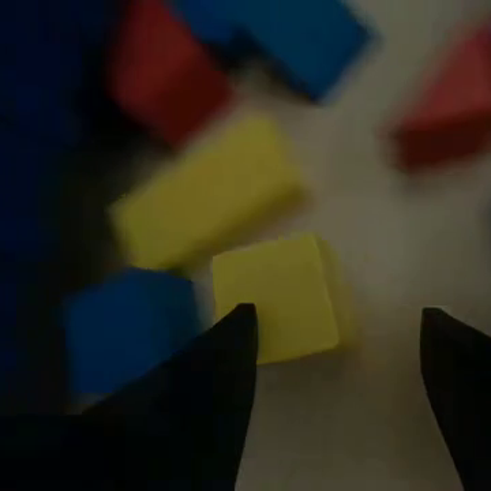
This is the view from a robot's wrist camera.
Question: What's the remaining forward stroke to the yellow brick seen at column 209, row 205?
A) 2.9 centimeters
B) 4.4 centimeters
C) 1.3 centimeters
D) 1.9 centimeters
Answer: A

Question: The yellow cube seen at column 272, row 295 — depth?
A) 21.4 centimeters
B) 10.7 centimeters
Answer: B

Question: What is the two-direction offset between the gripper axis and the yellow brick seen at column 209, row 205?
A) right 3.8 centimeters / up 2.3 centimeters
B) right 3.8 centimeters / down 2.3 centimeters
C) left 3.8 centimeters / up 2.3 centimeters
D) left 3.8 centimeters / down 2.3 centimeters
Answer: C

